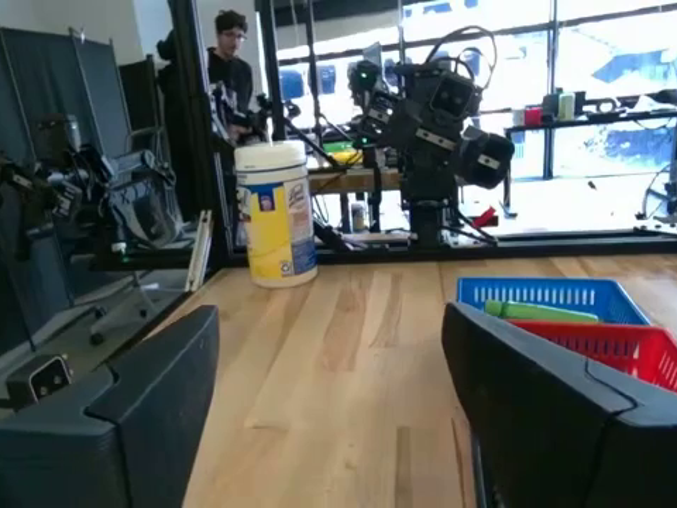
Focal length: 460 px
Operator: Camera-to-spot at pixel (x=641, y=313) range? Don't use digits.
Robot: Four hundred fourteen millimetres
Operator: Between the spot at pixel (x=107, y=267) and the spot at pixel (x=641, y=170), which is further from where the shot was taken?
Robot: The spot at pixel (x=641, y=170)
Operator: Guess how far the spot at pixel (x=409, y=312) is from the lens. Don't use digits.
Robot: Five hundred eighty-six millimetres
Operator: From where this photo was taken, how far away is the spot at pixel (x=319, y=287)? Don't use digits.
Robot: Six hundred ninety millimetres
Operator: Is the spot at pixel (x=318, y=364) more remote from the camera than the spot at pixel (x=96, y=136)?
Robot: No
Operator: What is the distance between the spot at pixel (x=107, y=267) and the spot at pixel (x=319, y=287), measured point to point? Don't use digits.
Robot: Four hundred forty-nine millimetres
